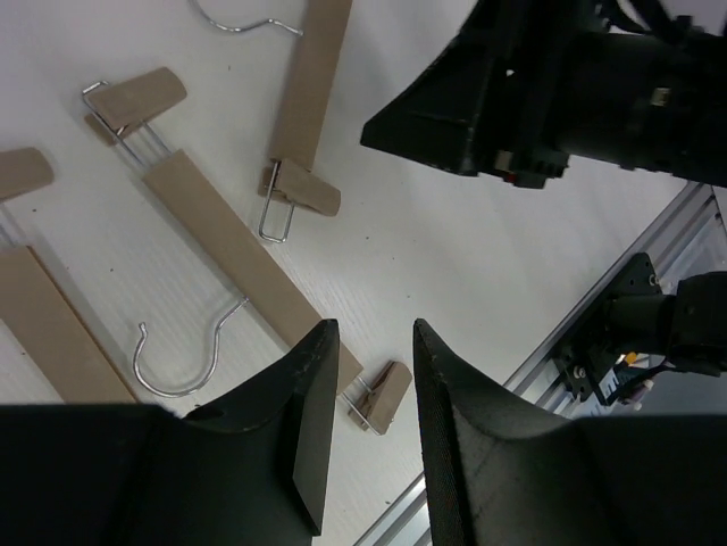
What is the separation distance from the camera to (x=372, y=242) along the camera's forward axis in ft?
1.115

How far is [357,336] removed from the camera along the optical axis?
332 mm

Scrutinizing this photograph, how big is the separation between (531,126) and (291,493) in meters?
0.192

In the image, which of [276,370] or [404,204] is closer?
[276,370]

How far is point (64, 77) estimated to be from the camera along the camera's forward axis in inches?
9.49

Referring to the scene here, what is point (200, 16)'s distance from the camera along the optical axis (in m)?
0.278

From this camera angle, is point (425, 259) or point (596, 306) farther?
point (596, 306)

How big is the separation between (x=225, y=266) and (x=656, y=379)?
0.533 metres

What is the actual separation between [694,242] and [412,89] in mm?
563

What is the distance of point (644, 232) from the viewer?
21.35 inches

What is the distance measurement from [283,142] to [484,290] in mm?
218

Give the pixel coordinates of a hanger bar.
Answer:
(227,243)

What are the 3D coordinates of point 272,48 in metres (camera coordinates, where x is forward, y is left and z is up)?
(0.302, 0.067, 0.154)

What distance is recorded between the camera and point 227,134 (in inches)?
11.25

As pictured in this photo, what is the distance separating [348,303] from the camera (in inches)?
12.94

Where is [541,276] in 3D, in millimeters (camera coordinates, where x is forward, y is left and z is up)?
(441, -171, -3)

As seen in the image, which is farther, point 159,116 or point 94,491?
point 159,116

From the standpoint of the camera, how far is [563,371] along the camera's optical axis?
446mm
